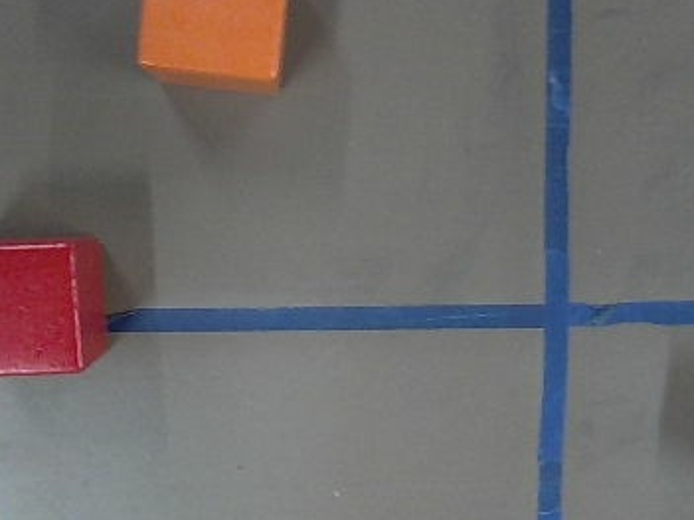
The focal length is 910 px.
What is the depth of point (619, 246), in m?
0.38
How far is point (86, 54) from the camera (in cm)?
36.7
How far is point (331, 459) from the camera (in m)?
0.39
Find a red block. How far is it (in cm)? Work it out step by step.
Location: (24, 303)
Endpoints: (21, 241), (28, 375)
Apparent span = √((28 - 21)² + (375 - 241)²) = 134 px
Physical span ≈ 4.9 cm
Depth = focal length · physical span / apparent span = 910 · 4.9 / 134 = 33.3 cm
